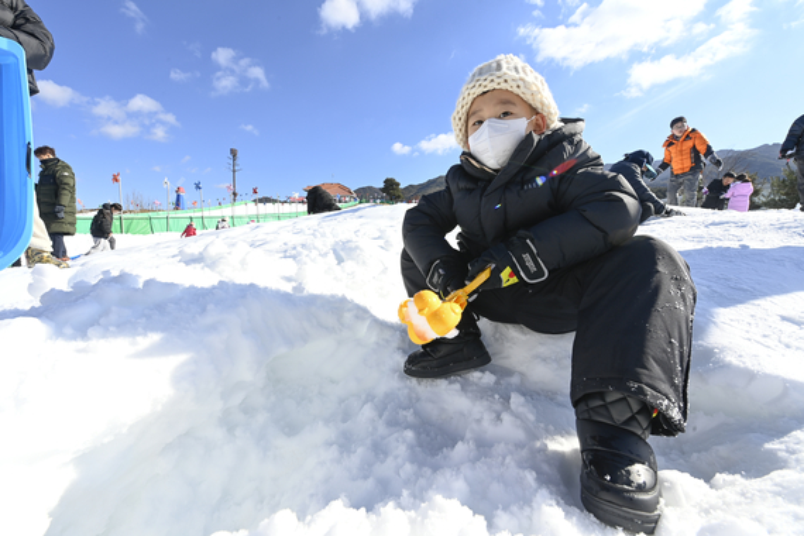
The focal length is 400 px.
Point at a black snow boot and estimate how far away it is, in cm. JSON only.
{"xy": [449, 353], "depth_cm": 79.4}
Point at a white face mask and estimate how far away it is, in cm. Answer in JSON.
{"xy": [498, 140], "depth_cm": 88.8}
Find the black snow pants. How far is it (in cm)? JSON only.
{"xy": [608, 320], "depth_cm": 59.9}
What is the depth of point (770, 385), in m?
0.663
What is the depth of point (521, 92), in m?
0.974
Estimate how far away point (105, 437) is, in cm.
60.8
